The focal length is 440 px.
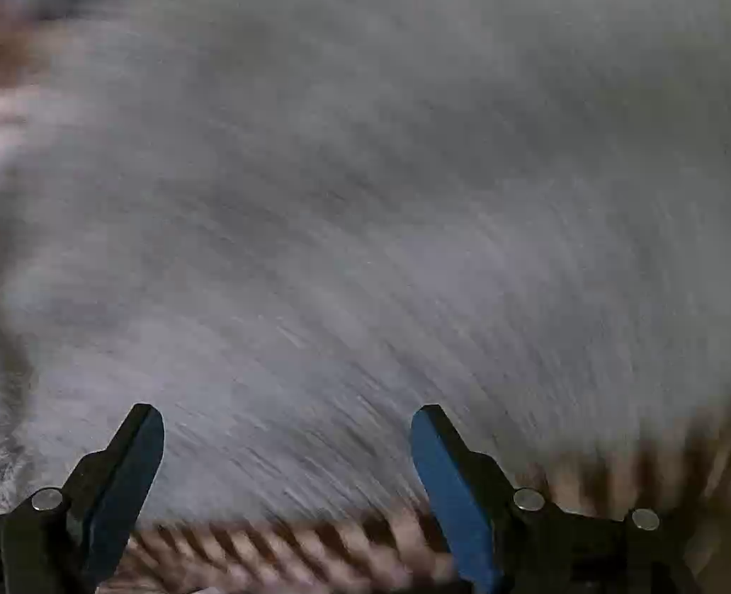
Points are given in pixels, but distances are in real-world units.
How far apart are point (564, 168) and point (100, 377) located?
21.2cm

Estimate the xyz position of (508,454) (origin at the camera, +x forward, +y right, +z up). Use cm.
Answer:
(15.3, 5.7, -6.0)

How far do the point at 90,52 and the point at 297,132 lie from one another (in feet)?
0.30

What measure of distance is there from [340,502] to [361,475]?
0.02 m

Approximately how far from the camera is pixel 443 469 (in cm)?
9.4

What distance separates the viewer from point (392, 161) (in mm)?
123

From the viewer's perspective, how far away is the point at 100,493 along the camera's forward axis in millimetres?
66

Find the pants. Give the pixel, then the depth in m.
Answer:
[360,170], 0.126 m

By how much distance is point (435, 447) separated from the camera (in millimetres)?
99

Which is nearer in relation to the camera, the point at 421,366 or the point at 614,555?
the point at 614,555

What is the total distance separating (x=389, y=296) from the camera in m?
0.14

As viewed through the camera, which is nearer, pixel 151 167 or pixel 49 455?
pixel 151 167

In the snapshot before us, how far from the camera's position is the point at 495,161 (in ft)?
0.39

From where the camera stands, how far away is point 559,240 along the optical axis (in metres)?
0.12

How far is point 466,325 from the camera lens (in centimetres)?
13.8

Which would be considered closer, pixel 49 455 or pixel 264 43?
pixel 264 43

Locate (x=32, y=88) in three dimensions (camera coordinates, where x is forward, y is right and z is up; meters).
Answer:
(0.129, -0.139, 0.094)

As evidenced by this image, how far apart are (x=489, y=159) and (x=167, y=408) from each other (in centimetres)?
16.5
